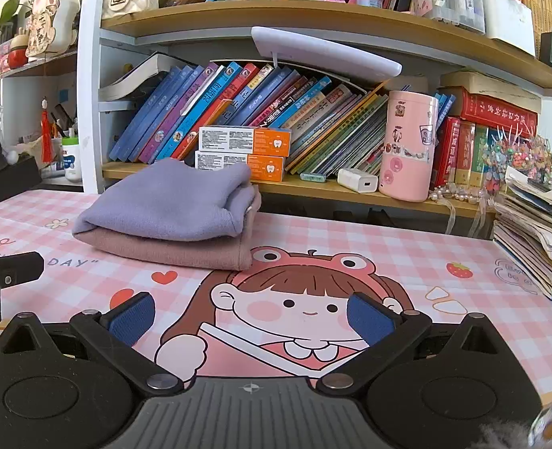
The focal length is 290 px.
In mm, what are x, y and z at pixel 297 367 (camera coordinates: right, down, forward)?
(16, 93, 180)

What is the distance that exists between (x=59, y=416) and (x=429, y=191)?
0.50m

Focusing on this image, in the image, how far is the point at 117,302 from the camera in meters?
0.22

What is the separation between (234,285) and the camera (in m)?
0.26

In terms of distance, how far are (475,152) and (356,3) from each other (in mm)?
368

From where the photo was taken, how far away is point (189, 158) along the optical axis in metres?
0.52

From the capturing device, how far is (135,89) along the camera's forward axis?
449 mm

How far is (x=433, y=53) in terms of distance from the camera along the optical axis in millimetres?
426

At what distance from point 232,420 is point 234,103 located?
506 mm

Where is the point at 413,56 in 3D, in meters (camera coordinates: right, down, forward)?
(0.283, -0.332, 0.485)

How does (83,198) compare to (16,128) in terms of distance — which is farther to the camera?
(16,128)

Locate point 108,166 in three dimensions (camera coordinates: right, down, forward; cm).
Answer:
(-32.0, -11.3, 50.4)

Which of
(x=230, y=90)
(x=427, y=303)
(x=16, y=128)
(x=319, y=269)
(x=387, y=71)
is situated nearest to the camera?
(x=427, y=303)

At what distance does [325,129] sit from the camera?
0.48 meters

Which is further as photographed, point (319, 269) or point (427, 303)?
point (319, 269)

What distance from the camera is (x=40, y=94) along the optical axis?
2.073ft

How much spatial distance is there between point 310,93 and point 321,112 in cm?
3.8

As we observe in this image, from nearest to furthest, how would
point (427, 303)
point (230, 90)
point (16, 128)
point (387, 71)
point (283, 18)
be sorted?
point (427, 303), point (387, 71), point (283, 18), point (230, 90), point (16, 128)

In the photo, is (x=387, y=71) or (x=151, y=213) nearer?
(x=151, y=213)

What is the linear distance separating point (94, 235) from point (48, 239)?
0.10 meters

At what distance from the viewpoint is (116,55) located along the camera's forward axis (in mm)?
484

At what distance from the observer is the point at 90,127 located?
0.43 m

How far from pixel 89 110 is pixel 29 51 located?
0.26m
